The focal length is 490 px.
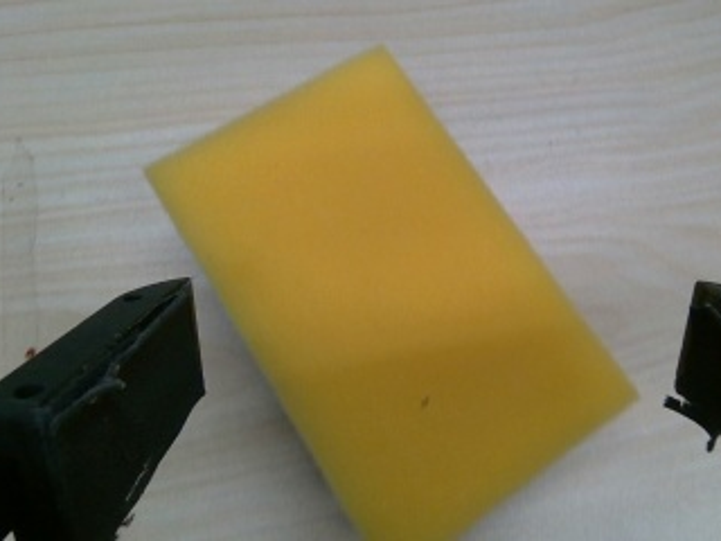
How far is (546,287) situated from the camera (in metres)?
0.111

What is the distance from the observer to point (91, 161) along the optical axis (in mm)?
156

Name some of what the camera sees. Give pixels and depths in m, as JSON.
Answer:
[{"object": "sponge", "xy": [390, 294], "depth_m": 0.111}]

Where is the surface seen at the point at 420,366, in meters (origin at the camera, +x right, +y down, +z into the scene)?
(0.013, 0.021, 0.107)

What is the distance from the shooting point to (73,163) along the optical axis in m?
0.156

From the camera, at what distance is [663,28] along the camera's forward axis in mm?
171

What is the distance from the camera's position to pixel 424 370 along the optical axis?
107mm

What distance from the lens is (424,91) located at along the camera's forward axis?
0.536 ft

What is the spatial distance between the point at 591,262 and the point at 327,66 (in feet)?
0.354

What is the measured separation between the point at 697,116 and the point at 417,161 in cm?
11.6

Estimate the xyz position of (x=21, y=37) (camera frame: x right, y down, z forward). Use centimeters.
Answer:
(-11.0, -7.6, 16.7)

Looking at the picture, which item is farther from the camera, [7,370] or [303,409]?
[7,370]

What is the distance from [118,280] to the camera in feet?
0.483

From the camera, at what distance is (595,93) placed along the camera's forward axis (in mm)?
164

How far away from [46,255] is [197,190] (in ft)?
0.205

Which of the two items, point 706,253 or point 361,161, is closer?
point 361,161

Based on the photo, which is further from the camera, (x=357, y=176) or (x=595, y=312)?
(x=595, y=312)

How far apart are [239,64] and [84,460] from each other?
0.453 feet
